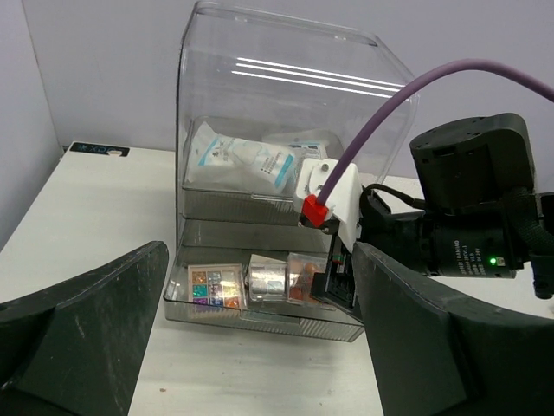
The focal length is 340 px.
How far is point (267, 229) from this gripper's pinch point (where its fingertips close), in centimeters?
32.5

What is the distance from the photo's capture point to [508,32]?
616mm

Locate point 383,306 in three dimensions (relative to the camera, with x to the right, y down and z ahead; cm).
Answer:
(3.6, 3.0, 10.9)

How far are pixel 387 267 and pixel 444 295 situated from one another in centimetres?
2.4

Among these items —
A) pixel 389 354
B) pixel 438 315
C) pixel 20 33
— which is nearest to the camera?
pixel 438 315

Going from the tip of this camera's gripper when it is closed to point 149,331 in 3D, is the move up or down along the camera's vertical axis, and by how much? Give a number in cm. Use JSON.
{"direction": "down", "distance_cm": 2.9}

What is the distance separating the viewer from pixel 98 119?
67.2cm

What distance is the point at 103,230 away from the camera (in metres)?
0.541

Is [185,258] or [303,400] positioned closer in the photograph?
[303,400]

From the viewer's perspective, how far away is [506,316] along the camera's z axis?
6.7cm

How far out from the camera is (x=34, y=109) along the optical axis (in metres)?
0.592

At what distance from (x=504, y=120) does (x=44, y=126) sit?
0.719 metres

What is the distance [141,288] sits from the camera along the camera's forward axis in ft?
0.401

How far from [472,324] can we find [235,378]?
40.2 cm

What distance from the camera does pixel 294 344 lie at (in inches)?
18.02

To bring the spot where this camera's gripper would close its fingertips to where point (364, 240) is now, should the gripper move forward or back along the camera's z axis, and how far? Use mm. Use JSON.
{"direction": "forward", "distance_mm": 148}

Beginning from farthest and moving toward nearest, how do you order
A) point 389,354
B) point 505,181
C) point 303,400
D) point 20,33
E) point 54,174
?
point 54,174 > point 20,33 > point 303,400 > point 505,181 > point 389,354

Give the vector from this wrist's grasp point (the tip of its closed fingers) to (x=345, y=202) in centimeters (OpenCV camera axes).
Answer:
(6.2, -2.4, 10.8)

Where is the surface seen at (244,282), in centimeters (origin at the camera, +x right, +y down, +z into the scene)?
(-3.4, 9.3, 44.8)

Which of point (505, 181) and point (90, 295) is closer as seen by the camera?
point (90, 295)

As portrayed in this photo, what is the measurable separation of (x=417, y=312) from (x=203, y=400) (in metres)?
0.375

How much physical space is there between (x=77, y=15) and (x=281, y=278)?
0.529 metres

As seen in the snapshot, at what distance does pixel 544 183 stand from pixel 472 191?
891 millimetres

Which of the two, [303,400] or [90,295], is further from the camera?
[303,400]

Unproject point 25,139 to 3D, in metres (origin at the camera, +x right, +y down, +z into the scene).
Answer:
(-0.418, -0.123, 0.573)

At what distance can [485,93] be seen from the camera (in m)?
0.698

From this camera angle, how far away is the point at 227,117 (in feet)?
1.718
